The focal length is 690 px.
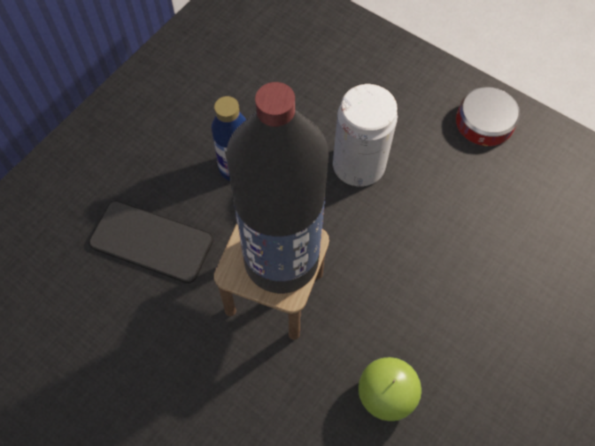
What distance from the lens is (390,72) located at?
1.068 m

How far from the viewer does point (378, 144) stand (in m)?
0.880

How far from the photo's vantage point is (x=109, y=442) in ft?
2.702

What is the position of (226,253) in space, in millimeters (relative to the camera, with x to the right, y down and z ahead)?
(-84, 36, 803)

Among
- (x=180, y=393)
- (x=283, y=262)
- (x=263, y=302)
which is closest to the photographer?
(x=283, y=262)

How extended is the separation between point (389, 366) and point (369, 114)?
307 mm

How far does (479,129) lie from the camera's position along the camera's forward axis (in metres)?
0.981

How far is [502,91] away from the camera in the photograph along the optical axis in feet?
3.312

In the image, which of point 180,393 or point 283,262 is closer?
point 283,262

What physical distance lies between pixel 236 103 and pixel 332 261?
0.807 feet

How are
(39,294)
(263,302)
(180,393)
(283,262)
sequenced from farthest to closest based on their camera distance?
(39,294)
(180,393)
(263,302)
(283,262)

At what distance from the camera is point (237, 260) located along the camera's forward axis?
2.622ft

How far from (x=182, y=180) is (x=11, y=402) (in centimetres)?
37.0

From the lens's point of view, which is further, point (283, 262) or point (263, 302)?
point (263, 302)

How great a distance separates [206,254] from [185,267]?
0.113 feet

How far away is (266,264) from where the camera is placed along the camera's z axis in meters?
0.709

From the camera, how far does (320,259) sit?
80.0 centimetres

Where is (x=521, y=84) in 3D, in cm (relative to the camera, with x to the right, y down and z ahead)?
(62.8, -38.9, 195.7)

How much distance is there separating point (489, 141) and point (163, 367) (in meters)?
0.551

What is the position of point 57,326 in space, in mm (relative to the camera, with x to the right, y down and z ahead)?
(-314, 135, 886)

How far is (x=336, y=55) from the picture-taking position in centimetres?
108.2

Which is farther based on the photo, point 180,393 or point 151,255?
point 151,255

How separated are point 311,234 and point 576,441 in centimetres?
43.6
